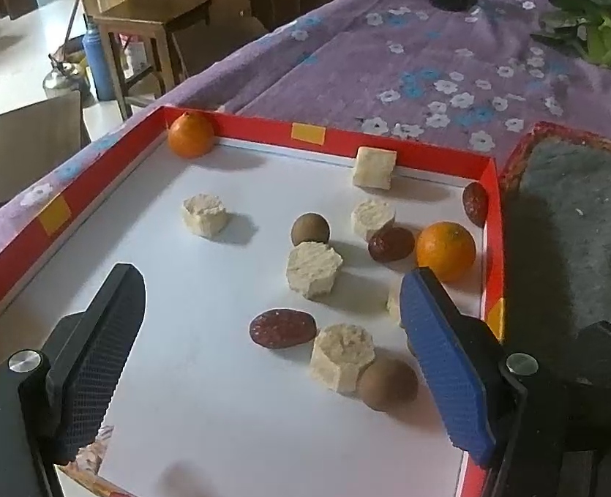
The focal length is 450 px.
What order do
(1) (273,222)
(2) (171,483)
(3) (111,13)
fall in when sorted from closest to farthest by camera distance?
(2) (171,483)
(1) (273,222)
(3) (111,13)

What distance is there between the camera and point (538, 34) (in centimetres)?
46.7

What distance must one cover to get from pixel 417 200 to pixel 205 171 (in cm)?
14.9

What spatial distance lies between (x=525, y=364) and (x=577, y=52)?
1.771ft

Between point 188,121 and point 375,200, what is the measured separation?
0.148 metres

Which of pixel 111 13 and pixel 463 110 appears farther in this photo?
pixel 111 13

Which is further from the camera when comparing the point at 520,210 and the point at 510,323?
the point at 520,210

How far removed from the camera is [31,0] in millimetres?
2748

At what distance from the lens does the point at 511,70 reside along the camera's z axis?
421mm

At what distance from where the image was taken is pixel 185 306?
232mm

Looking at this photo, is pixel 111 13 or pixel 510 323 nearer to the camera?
pixel 510 323

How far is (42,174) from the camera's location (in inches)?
29.05

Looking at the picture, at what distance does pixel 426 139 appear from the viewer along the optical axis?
1.141 ft

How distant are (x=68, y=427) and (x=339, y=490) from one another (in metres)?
0.134

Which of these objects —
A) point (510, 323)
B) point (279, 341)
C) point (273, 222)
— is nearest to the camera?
point (279, 341)

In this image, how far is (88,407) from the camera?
0.078 metres

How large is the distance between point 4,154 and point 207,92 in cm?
66.7

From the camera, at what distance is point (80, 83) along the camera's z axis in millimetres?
1723

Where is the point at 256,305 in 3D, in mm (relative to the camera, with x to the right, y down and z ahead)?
(-25, 30, 234)

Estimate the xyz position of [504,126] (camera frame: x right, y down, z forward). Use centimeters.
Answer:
(17.6, -9.9, 35.7)

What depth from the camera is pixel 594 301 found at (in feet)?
0.759

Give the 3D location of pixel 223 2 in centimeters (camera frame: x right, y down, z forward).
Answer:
(-30.3, -91.5, 149.0)

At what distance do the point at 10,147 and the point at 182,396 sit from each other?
86.6cm
